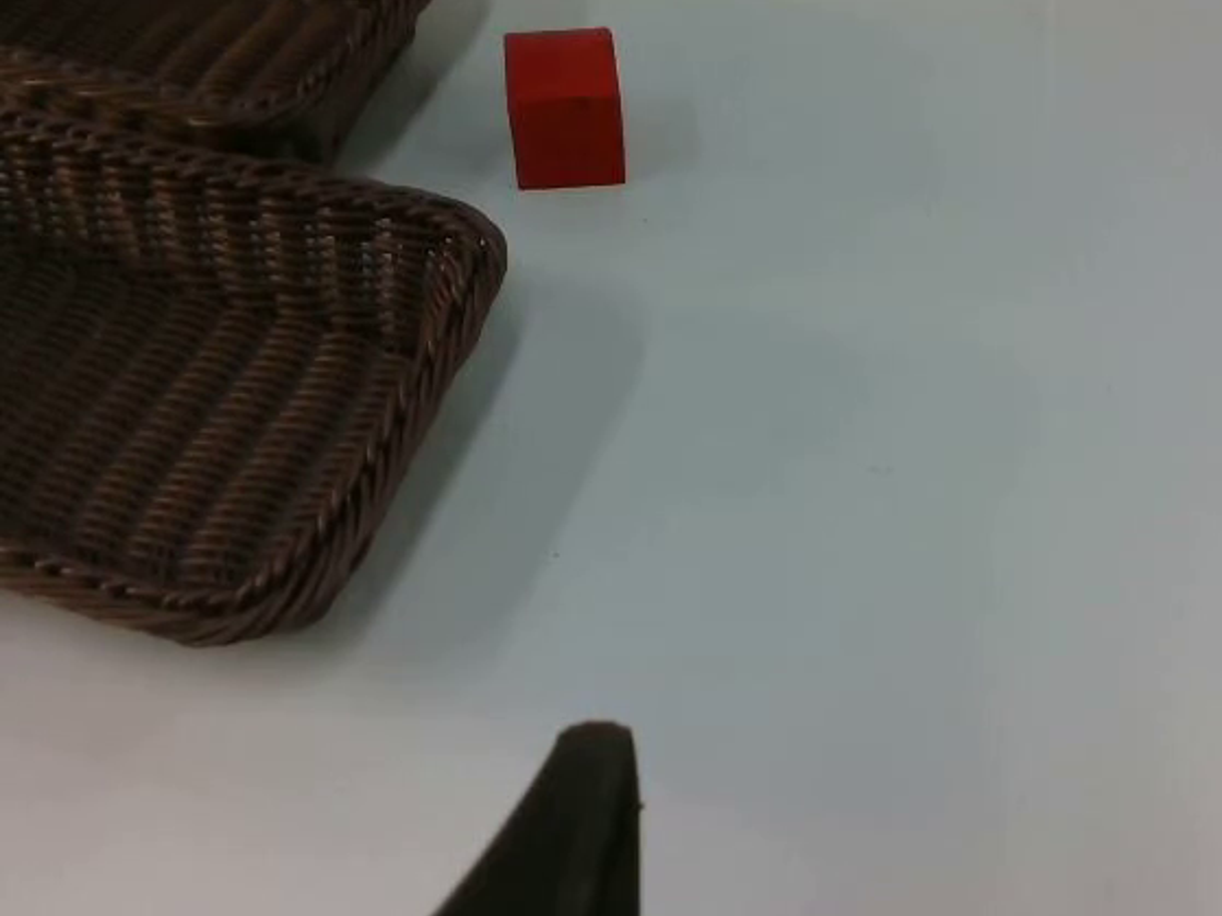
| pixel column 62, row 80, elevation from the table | 68 mm |
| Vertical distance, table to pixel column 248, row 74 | 20 mm |
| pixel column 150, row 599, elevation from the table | 60 mm |
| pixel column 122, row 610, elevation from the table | 57 mm |
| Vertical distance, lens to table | 381 mm |
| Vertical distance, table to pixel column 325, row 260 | 38 mm |
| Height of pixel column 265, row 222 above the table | 49 mm |
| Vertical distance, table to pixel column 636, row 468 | 0 mm |
